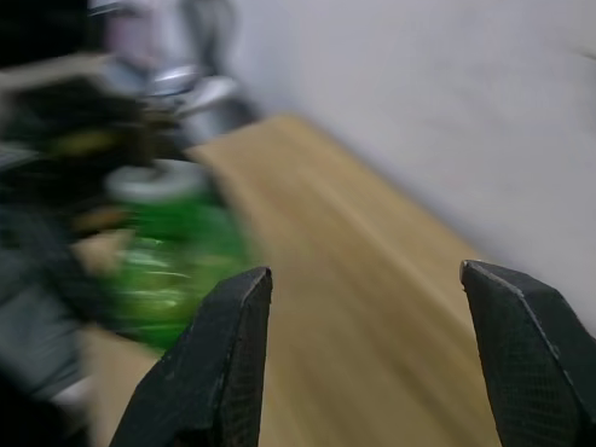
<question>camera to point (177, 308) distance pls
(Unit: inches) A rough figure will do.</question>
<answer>5</answer>
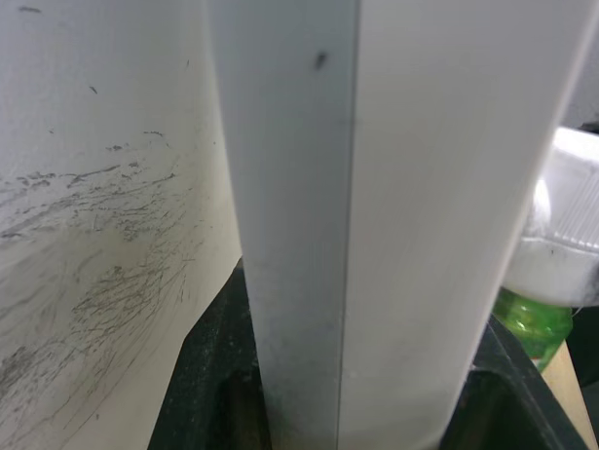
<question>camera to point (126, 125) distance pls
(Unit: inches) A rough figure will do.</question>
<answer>3</answer>
